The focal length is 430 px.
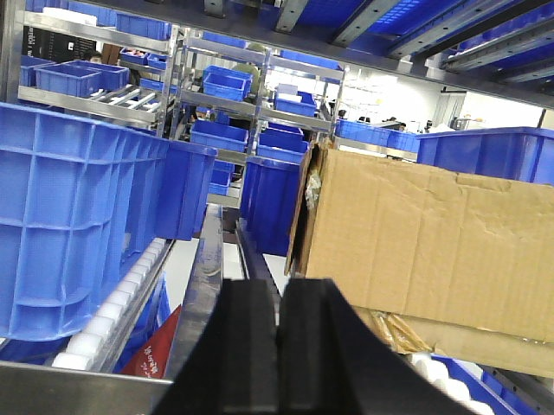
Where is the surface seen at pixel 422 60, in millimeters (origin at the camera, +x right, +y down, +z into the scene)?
(365, -342, 1082)

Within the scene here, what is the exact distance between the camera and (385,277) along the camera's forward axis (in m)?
0.433

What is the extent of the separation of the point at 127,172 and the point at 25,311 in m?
0.154

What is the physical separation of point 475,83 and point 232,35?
62.9 cm

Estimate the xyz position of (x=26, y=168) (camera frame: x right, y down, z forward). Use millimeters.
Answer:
(-166, -19, 285)

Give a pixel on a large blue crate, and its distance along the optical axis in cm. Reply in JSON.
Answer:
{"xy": [79, 225], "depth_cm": 31.0}

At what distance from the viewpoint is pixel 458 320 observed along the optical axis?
0.436 metres

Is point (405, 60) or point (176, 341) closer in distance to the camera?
point (176, 341)

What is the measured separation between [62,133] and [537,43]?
0.871m

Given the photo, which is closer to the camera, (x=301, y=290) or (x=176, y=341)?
(x=301, y=290)

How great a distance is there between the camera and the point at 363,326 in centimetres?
9.1

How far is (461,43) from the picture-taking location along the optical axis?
1.040m

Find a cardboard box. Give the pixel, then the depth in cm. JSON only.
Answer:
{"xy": [433, 251], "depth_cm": 43.3}

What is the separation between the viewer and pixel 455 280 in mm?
434

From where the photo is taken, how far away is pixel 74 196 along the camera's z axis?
0.982 ft

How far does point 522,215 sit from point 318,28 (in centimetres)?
74.2

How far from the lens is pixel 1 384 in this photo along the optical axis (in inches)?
9.42

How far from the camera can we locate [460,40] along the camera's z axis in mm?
932

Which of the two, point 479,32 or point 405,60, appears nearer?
point 479,32
